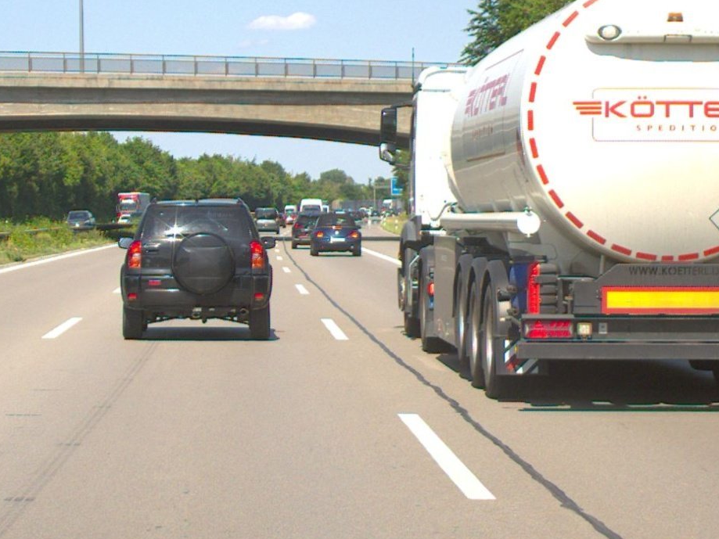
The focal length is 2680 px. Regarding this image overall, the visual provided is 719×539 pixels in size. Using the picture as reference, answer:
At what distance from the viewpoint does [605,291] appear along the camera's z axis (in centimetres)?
1981

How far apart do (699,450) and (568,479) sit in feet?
7.24

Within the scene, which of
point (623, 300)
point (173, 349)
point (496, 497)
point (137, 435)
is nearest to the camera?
point (496, 497)

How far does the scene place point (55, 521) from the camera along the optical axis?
1300cm

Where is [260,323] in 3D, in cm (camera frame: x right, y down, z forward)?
(-111, 60, 3013)

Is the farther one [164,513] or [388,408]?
[388,408]

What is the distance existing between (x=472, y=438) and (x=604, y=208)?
8.76ft

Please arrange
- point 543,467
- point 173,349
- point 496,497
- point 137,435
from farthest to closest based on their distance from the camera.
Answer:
1. point 173,349
2. point 137,435
3. point 543,467
4. point 496,497

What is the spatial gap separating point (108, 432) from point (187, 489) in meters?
3.72

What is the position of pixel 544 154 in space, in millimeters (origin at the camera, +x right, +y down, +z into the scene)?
(1434, -890, 20917)

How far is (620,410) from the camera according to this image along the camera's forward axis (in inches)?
802

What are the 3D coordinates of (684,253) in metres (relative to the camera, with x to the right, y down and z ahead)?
(2.40, -0.11, 19.87)

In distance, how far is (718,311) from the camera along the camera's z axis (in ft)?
63.7

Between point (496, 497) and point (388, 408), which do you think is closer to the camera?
point (496, 497)

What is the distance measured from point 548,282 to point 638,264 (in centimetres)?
82

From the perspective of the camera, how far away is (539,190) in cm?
2190

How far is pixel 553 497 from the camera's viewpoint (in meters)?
14.4

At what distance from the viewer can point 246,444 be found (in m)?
17.3

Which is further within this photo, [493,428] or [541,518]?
[493,428]

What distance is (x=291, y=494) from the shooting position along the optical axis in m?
14.4

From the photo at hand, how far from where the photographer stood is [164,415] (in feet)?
63.7

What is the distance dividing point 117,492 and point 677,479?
3.36m

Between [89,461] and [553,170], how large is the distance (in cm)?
557
